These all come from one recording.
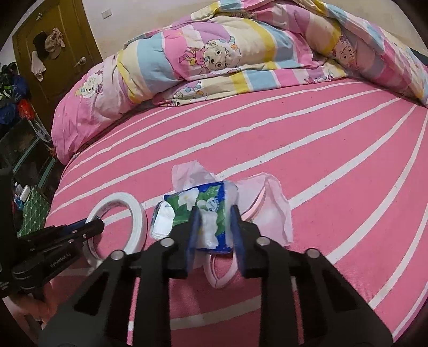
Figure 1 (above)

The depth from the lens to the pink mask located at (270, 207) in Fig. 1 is 0.13 m.
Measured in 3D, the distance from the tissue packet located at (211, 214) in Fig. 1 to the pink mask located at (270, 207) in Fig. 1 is 0.05 m.
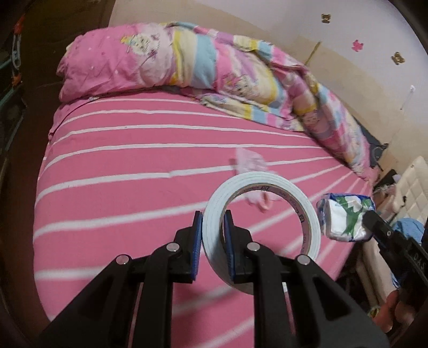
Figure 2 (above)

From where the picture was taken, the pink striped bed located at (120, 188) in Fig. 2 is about 0.22 m away.
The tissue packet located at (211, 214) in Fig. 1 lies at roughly 0.11 m from the camera.
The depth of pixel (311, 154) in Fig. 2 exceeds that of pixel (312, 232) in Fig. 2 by 0.48 m.
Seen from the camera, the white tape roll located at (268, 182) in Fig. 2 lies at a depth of 0.14 m.
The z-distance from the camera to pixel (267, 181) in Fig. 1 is 0.14 m.
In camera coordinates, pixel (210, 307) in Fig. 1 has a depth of 0.10 m.
